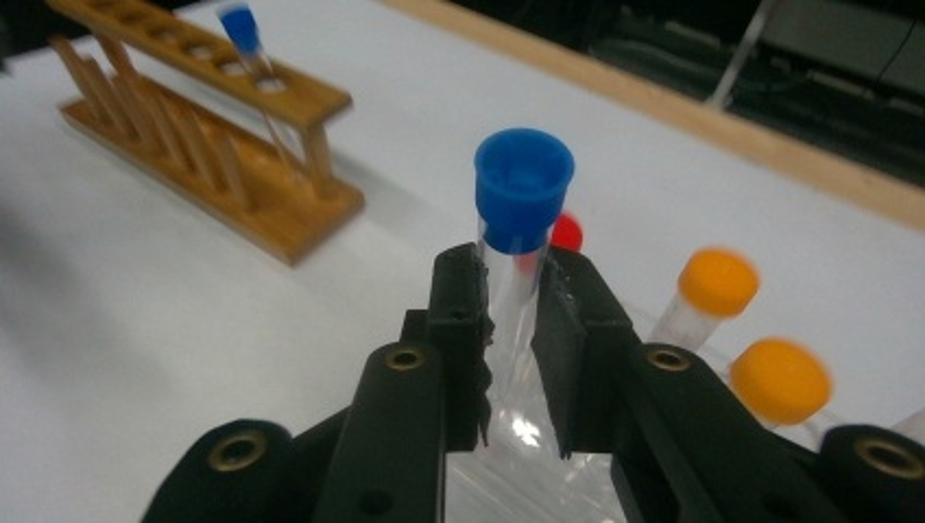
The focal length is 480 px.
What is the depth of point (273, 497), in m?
0.052
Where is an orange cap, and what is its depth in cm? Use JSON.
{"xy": [779, 375], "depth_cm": 12.0}
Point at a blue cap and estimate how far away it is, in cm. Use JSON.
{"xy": [524, 164], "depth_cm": 6.8}
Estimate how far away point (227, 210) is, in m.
0.293
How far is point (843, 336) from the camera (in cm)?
27.7
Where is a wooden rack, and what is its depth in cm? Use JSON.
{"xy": [273, 192], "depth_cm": 30.6}
